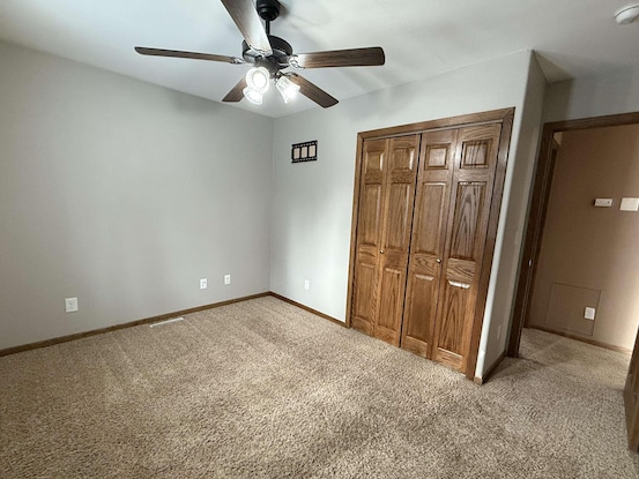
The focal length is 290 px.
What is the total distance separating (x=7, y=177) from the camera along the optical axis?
7.65 feet

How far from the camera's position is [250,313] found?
3.56 m

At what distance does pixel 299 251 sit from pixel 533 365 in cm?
267

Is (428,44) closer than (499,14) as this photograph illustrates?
No

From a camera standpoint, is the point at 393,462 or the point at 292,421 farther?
the point at 292,421

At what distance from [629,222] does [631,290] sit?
0.68m

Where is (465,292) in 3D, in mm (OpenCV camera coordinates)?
(1192, 440, 2368)

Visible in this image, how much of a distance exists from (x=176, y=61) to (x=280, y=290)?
2.80m

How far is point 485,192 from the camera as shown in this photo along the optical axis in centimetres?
221

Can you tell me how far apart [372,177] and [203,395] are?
2.35 meters

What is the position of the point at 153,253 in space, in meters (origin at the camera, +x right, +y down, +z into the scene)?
(-1.76, 0.16, 3.15)

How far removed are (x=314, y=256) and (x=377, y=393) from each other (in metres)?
1.81

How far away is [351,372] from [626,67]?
9.87ft

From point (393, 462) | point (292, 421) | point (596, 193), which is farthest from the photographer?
point (596, 193)

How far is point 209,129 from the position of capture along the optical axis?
341 cm

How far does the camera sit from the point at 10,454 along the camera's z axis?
1.51 m

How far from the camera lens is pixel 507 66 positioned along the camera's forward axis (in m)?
2.08

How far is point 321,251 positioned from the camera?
352 centimetres

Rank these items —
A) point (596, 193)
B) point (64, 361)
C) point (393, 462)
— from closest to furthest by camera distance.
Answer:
point (393, 462), point (64, 361), point (596, 193)

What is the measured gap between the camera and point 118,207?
9.42 feet

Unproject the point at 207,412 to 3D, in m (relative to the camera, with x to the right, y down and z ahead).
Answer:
(-0.72, 1.12, 1.87)

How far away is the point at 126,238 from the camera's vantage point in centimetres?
295
